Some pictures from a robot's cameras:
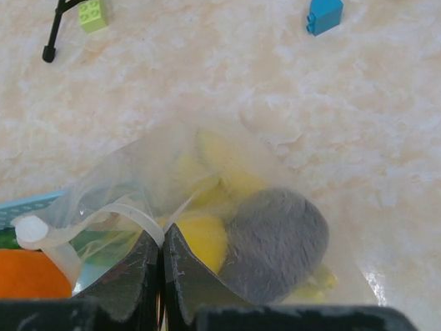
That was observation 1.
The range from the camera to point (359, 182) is 366 millimeters.
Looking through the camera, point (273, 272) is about 270 millimeters away.
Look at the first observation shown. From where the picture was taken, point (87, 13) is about 468 millimeters away.
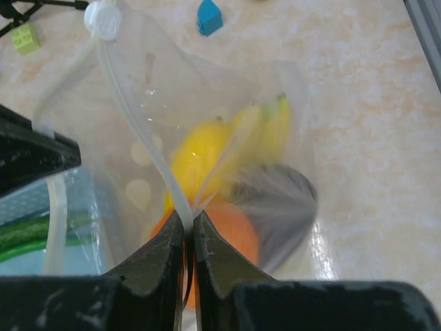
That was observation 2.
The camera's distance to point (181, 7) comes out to 479 millimeters.
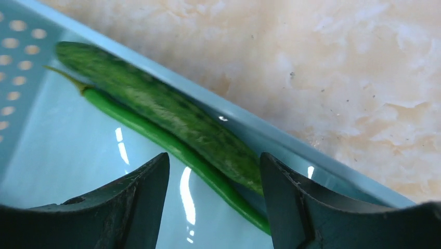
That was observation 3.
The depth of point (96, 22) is 205 millimeters.
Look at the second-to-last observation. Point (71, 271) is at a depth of 398 millimeters.
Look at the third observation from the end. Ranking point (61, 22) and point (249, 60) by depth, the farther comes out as point (61, 22).
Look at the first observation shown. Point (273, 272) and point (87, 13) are 407 millimeters apart.
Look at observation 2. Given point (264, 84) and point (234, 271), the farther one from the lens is point (264, 84).
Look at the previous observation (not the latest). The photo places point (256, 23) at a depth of 460 millimeters.
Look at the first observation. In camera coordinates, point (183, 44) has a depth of 449 millimeters.
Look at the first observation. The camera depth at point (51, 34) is 465 millimeters.
